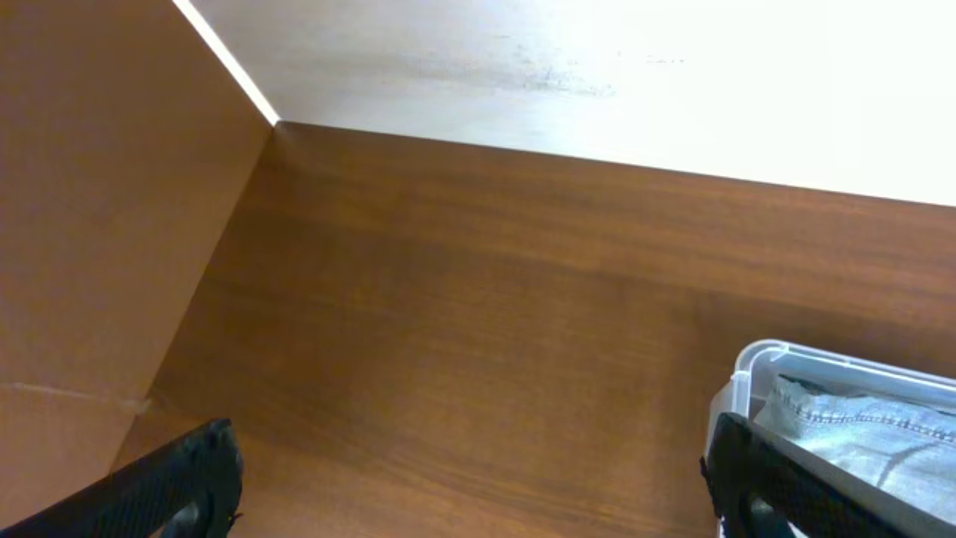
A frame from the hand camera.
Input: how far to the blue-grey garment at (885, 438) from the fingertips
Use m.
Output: 0.43 metres
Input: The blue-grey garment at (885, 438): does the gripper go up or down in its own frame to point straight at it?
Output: down
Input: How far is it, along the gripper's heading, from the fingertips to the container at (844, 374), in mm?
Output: 230 millimetres
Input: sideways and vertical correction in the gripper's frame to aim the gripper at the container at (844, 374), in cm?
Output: right by 28 centimetres / down by 16 centimetres
